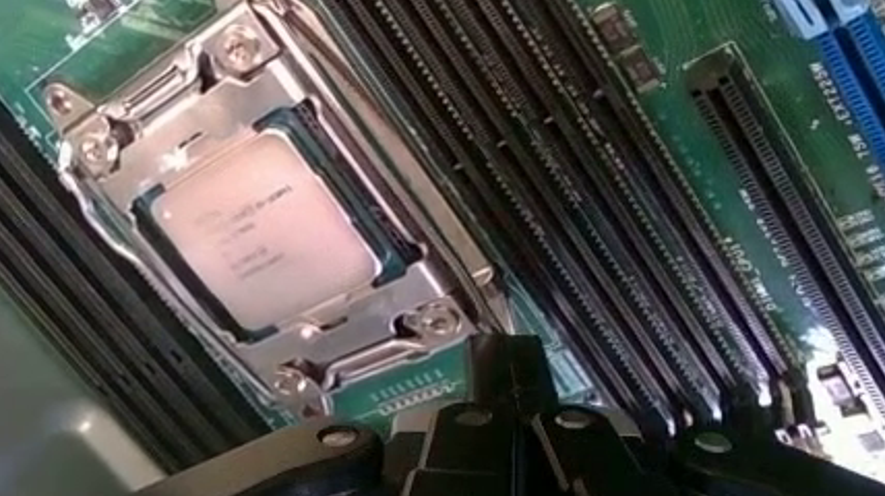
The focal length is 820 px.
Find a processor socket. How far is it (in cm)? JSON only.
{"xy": [242, 170], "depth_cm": 16.6}
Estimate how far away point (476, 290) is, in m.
0.17
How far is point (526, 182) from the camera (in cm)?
15.5
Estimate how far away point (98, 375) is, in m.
0.21
